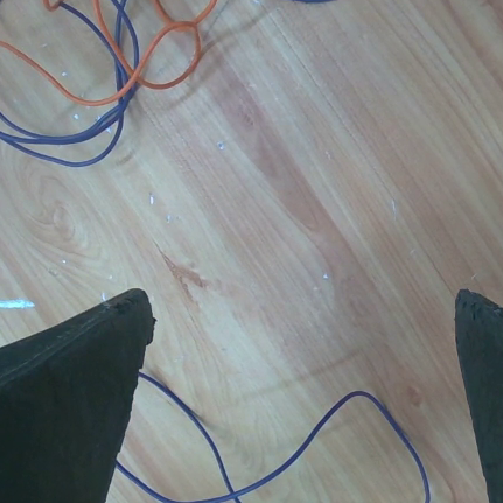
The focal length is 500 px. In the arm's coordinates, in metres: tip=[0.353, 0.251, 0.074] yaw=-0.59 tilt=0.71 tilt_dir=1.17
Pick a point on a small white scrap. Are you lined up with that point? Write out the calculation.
Small white scrap: at (14, 304)
Spot straight below the gripper: (327, 260)
Error right in the picture: about -0.157 m
Error up in the picture: about -0.028 m
Picture right, in the arm's axes = (cos(yaw), sin(yaw)) = (cos(-0.59), sin(-0.59)) = (0.831, -0.556)
Picture up, in the arm's axes = (-sin(yaw), cos(yaw)) = (0.556, 0.831)
Move = error right * picture right + error up * picture up = -0.157 * (0.831, -0.556) + (-0.028) * (0.556, 0.831) = (-0.146, 0.064) m
New position = tip + move = (0.353, 0.251) + (-0.146, 0.064) = (0.207, 0.315) m
Distance to move = sqrt((-0.146)^2 + 0.064^2) = 0.159 m
Lined up (within 0.02 m)? 0.159 >= 0.02, so no
